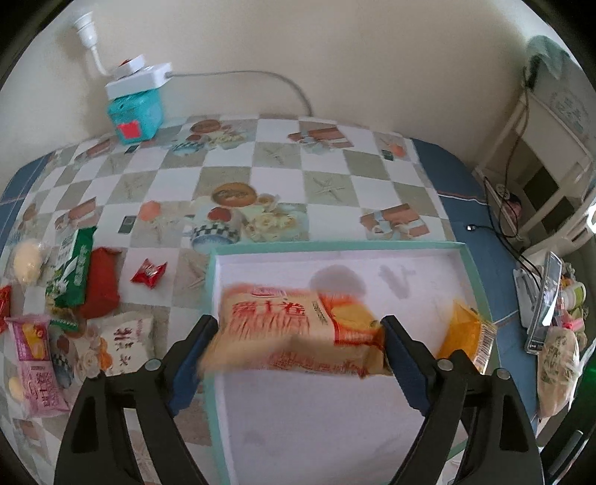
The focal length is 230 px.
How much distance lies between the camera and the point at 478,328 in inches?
6.56

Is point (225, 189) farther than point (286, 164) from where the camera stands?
No

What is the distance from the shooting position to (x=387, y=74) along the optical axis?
28.5cm

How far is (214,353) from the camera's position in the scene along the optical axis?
0.079 metres

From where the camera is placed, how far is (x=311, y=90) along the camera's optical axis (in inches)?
12.59

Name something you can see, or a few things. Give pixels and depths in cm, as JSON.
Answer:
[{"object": "Swiss roll pack", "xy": [298, 328], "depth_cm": 8.6}]

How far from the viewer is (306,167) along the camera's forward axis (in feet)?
0.953

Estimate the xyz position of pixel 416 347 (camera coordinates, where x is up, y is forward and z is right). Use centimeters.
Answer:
(-3.5, 7.5, 4.6)

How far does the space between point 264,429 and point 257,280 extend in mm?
132

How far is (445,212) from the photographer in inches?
11.82

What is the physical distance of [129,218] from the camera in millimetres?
217

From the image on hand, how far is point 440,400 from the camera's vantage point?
0.048 meters

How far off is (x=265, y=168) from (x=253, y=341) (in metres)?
0.247

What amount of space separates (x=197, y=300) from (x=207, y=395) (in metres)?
0.087

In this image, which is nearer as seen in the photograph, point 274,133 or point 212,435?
point 212,435

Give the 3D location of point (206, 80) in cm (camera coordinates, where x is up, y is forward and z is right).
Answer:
(29.4, 27.5, -15.1)

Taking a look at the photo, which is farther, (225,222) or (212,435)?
(225,222)

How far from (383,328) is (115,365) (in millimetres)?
201
